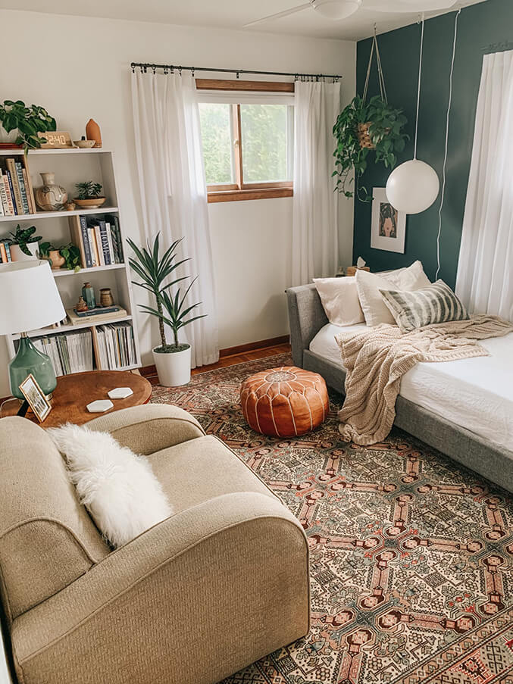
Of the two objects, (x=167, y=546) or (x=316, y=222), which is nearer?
(x=167, y=546)

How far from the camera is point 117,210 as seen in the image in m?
3.40

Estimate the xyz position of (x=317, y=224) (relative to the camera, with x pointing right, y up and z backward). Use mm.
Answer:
(519, 1006, -4480)

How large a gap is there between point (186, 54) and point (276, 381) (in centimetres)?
238

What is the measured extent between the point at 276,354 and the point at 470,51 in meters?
2.55

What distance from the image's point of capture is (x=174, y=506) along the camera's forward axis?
1771 mm

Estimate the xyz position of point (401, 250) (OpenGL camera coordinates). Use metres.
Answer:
(1.17, 0.74, -4.20)

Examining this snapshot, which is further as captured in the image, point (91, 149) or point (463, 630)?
point (91, 149)

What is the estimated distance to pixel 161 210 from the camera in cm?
382

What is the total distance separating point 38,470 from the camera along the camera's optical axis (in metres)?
1.43

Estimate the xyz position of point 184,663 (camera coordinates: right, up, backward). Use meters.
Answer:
(-0.20, -0.89, -1.45)

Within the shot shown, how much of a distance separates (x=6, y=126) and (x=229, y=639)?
2870 millimetres

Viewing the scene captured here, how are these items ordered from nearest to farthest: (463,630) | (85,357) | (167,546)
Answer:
1. (167,546)
2. (463,630)
3. (85,357)

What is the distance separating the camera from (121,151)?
11.9ft

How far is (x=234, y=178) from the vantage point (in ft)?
13.7

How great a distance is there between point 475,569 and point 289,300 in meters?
2.10

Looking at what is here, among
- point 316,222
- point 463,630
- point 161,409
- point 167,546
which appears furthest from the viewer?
point 316,222

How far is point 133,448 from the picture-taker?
6.86ft

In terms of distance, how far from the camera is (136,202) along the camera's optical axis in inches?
148

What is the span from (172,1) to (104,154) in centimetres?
100

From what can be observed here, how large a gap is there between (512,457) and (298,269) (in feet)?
8.51

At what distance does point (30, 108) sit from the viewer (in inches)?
124

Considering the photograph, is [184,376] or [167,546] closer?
[167,546]
